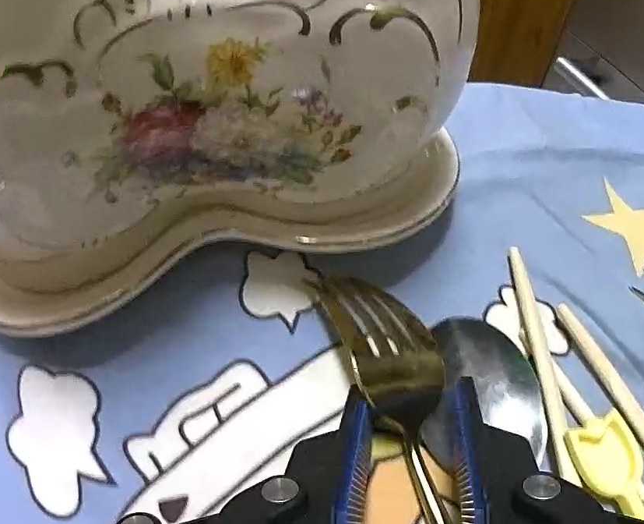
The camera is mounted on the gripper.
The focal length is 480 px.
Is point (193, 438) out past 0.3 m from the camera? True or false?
False
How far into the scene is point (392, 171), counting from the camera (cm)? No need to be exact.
13
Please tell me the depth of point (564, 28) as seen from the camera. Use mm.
543
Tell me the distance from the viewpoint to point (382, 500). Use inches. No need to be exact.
4
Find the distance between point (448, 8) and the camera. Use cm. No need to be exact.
10
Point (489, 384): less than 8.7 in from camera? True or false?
True
